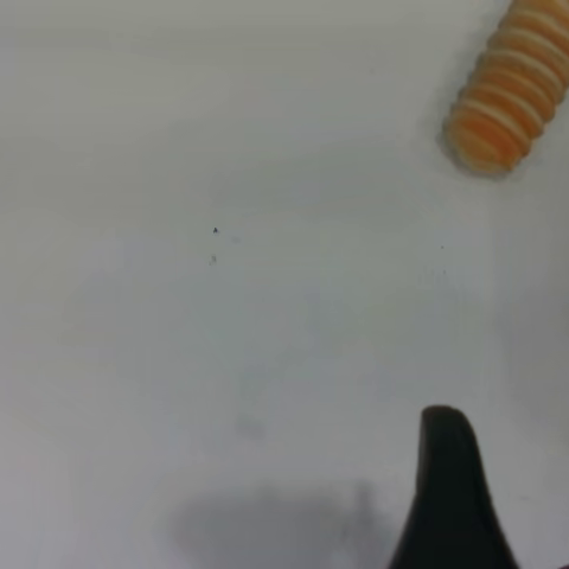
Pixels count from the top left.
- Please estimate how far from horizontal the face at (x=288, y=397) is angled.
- 0 degrees
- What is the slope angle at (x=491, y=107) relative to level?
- 11 degrees
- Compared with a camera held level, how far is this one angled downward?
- 74 degrees
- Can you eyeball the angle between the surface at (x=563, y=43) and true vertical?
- 71 degrees
